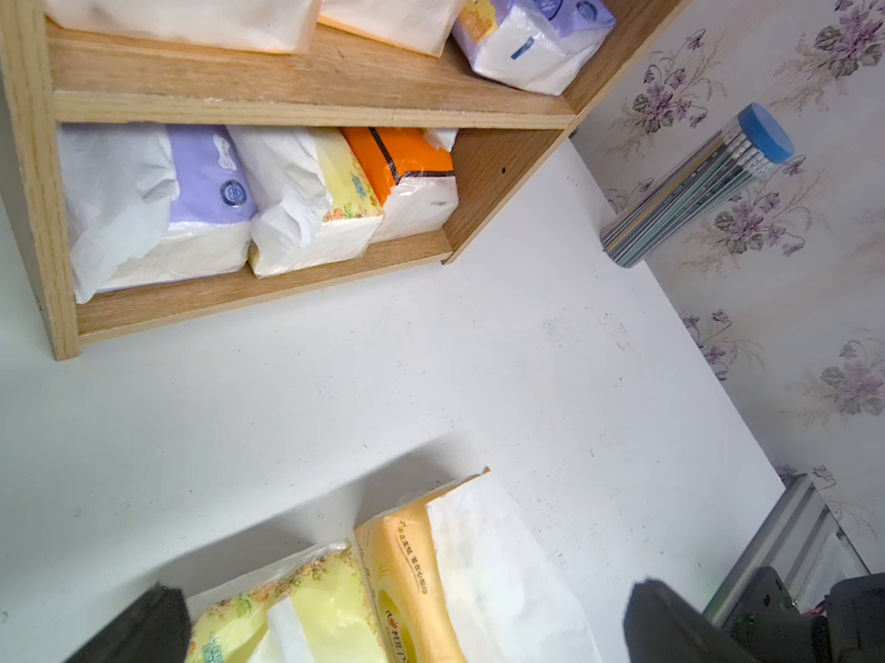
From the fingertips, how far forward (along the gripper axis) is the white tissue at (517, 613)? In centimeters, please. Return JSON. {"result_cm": 11.3}
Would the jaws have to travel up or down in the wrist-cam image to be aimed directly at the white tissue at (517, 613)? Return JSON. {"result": "down"}
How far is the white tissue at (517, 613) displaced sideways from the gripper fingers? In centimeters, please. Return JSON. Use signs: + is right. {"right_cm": 6.3}
